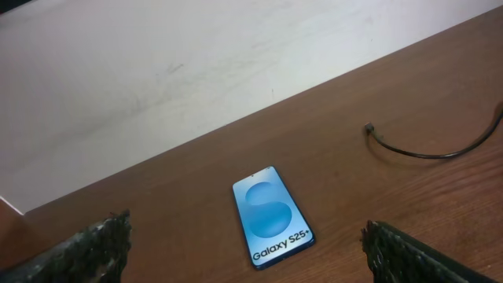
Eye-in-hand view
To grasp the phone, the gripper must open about 0.072m.
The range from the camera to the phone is 0.301m.
